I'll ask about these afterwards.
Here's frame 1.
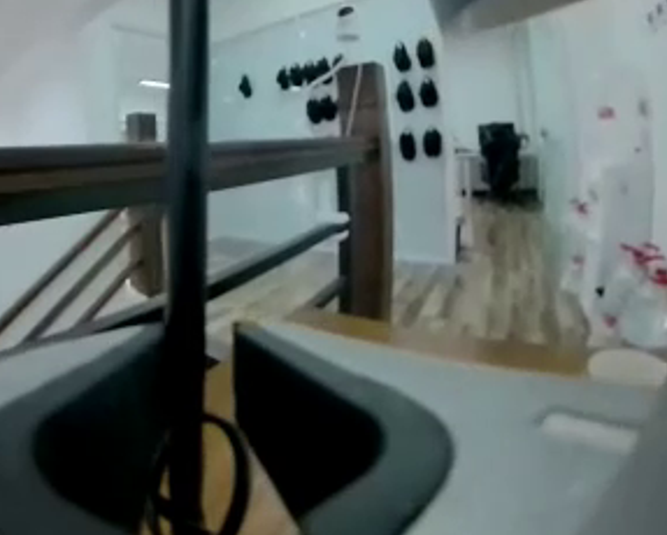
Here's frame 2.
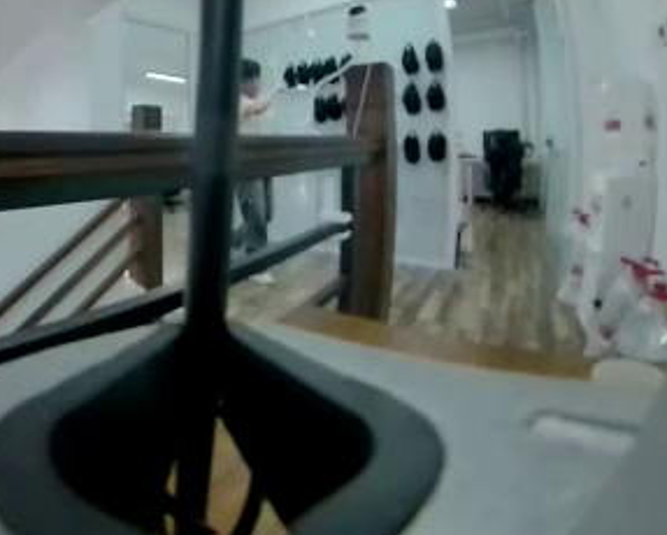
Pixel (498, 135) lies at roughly 18.2 ft from the camera.
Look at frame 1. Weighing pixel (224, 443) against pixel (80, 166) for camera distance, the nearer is pixel (80, 166).
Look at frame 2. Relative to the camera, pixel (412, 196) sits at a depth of 11.9 ft.
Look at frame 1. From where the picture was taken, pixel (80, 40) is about 6.9 ft away.
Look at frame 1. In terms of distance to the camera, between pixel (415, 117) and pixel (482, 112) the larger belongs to pixel (482, 112).
